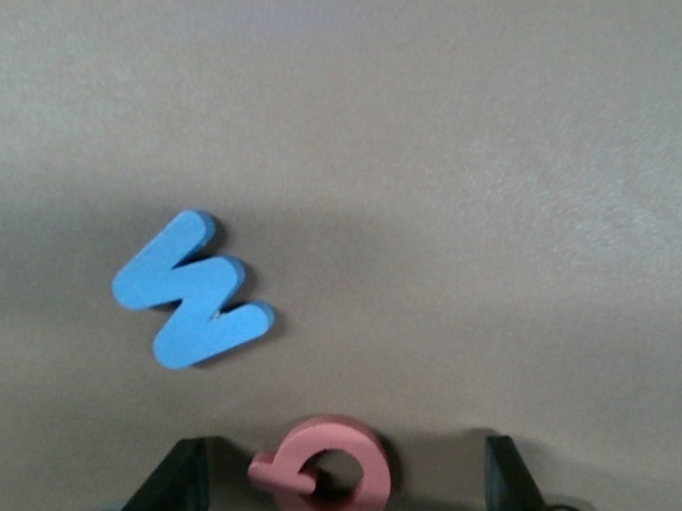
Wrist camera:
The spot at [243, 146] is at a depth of 15 cm.
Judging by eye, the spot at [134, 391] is 15 cm from the camera.
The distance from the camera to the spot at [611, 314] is 14 cm.
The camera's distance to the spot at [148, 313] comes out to 15 cm.
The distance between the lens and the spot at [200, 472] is 15 cm.
